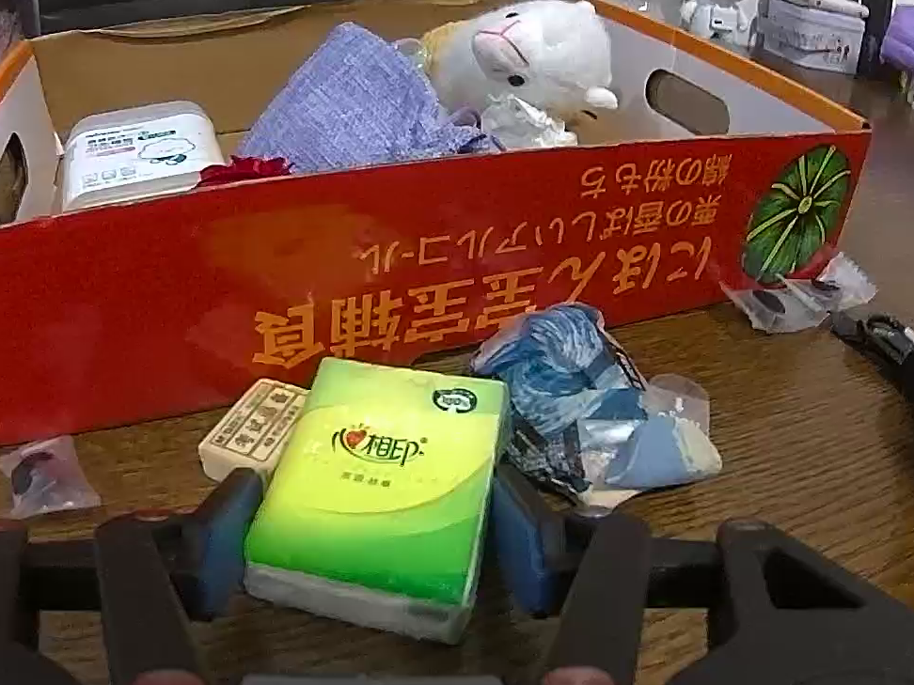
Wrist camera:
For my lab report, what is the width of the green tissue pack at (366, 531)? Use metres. It measures about 0.045 metres.
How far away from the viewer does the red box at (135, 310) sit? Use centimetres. Close to 17.1 centimetres.
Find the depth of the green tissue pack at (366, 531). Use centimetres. The green tissue pack at (366, 531) sits about 13.3 centimetres away.
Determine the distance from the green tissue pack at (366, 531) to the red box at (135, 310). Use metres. approx 0.083 metres
